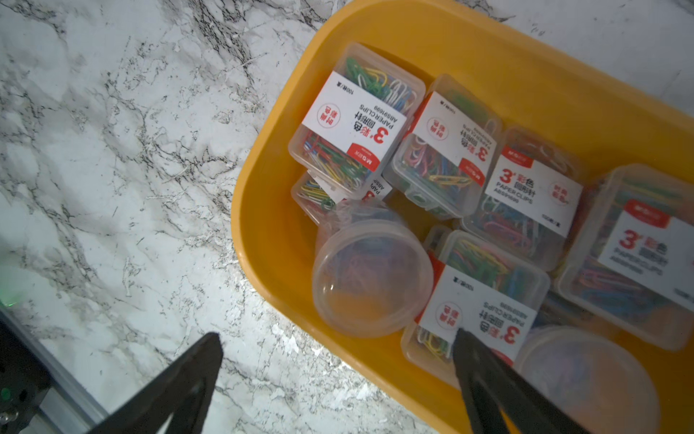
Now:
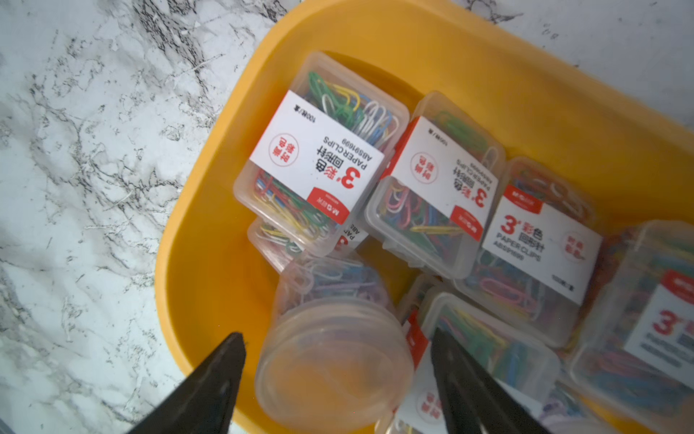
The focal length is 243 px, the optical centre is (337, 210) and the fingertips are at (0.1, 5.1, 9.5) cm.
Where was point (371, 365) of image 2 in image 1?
[400, 270]
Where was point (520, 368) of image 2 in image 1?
[518, 289]
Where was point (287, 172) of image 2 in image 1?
[331, 132]
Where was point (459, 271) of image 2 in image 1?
[467, 209]
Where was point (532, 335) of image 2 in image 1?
[528, 262]
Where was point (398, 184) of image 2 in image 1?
[417, 143]
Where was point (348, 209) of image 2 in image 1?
[378, 159]
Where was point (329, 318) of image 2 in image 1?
[368, 232]
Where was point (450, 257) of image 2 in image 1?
[460, 199]
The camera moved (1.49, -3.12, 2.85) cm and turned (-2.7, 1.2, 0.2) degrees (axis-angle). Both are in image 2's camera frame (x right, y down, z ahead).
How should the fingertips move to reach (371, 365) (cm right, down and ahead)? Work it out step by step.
In image 1: (400, 270)
Lens distortion: small
Corrected for the turn = (400, 270) rotated by (2.7, -1.2, -0.2) degrees = (394, 257)
Shift in y = 257 − 365 = -108 px
Pixels from centre = 257 − 210 = 47 px
Depth = (focal length × move down − pixels from centre × move ahead) / shift = (243 × (-3.12) − 47 × 2.85) / (-108) = (-758.16 − 133.95) / (-108) = -892.11 / (-108) = 8.3 cm
Right of the camera ≈ 1.1 cm
Down from the camera ≈ 4.9 cm
From the fingertips = (right, down, depth) − fingertips = (1.1, 4.9, 8.3) − (0.1, 5.1, 9.5) = (1.0, -0.2, -1.2) cm
If I closed now, would that point be between the fingertips? yes
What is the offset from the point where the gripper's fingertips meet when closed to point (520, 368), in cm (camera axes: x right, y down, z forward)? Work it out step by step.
In image 1: (518, 289)
Lens distortion: small
Corrected for the turn = (518, 289) rotated by (2.7, -1.2, -0.2) degrees = (508, 275)
Shift in y = 275 − 368 = -93 px
Pixels from centre = 275 − 210 = 65 px
Depth = (focal length × move down − pixels from centre × move ahead) / shift = (243 × (-3.12) − 65 × 2.85) / (-93) = (-758.16 − 185.25) / (-93) = -943.41 / (-93) = 10.1 cm
Right of the camera ≈ 7.6 cm
Down from the camera ≈ 6.1 cm
From the fingertips = (right, down, depth) − fingertips = (7.6, 6.1, 10.1) − (0.1, 5.1, 9.5) = (7.5, 1.0, 0.6) cm
If I closed now, would that point be between the fingertips? no
